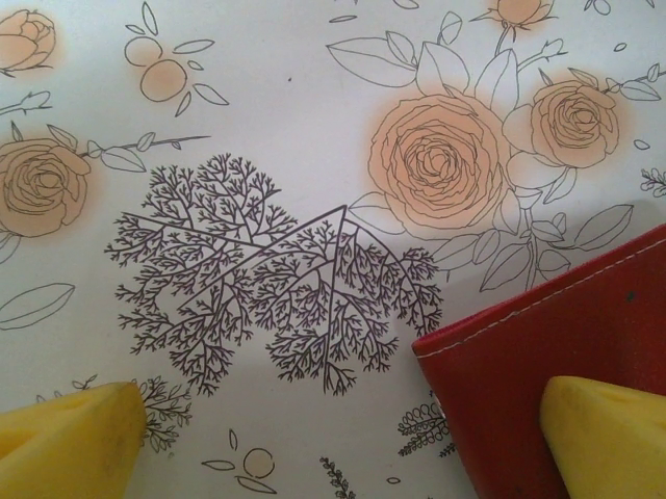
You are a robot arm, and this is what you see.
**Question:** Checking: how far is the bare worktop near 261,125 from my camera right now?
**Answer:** 10.9 cm

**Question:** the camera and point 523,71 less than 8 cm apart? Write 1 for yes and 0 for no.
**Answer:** 0

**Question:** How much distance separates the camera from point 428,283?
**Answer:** 10.6 cm

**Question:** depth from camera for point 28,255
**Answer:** 10.1 cm

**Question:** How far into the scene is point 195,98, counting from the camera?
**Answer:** 10.8 cm

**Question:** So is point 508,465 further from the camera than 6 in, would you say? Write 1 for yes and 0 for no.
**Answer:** 0

